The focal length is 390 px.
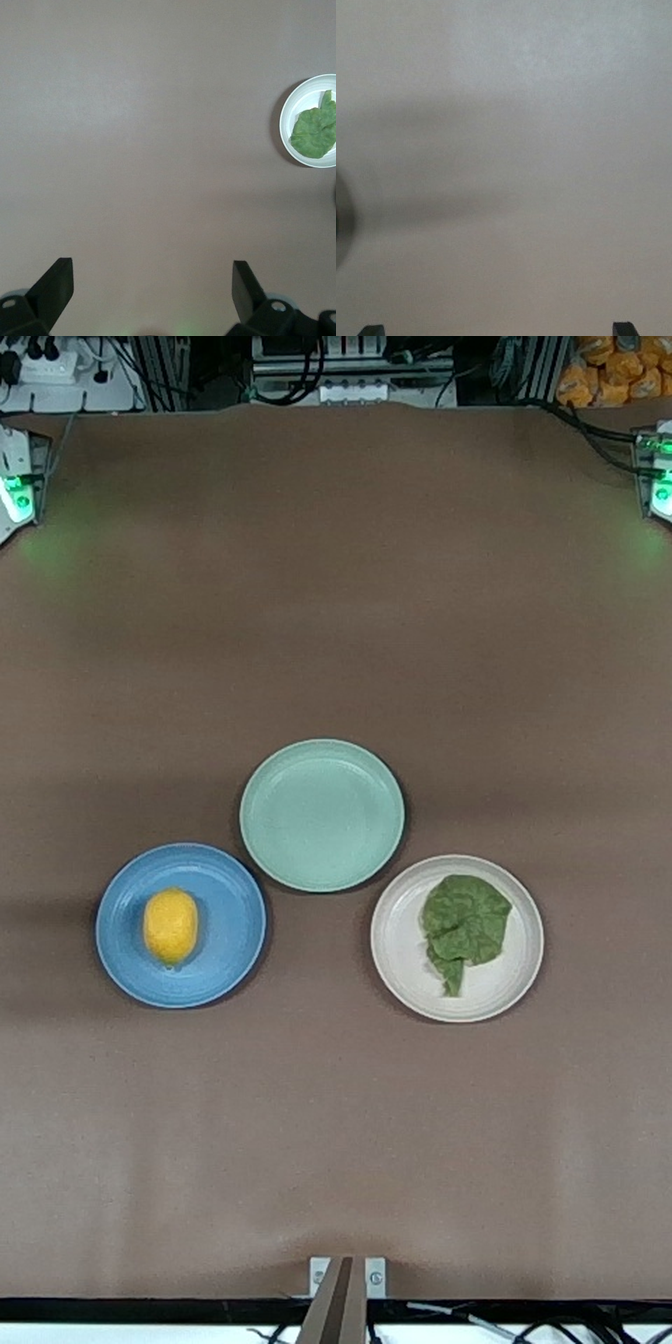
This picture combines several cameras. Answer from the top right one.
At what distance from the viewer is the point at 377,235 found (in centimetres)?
47.4

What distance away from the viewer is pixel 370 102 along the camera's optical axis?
439 millimetres

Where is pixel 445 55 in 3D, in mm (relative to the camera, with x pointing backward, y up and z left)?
(-431, 122, 64)

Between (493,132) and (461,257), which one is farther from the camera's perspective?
(461,257)

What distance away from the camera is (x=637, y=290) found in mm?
505

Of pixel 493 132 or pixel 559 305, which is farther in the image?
pixel 559 305

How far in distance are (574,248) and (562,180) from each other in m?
0.093

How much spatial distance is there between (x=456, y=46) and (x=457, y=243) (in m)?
0.232

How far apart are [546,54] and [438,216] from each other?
228 mm

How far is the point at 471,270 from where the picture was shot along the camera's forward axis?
19.26 inches

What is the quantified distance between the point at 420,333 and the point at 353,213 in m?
0.183

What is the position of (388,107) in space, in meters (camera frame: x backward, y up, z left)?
(-0.441, 0.066, 0.128)

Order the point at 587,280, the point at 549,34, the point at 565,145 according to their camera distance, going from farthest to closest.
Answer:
the point at 587,280 > the point at 565,145 > the point at 549,34

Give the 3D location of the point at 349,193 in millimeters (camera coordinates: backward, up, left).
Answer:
(-461, -30, 181)

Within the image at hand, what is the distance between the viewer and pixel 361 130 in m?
0.445

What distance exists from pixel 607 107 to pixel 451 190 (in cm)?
20.8

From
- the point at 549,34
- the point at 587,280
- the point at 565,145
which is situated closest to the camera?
the point at 549,34

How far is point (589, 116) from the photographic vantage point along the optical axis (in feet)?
1.479

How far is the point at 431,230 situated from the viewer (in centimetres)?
47.5

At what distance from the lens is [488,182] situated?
1.522 ft

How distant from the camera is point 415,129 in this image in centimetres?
44.8

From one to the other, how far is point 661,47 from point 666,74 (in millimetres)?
31
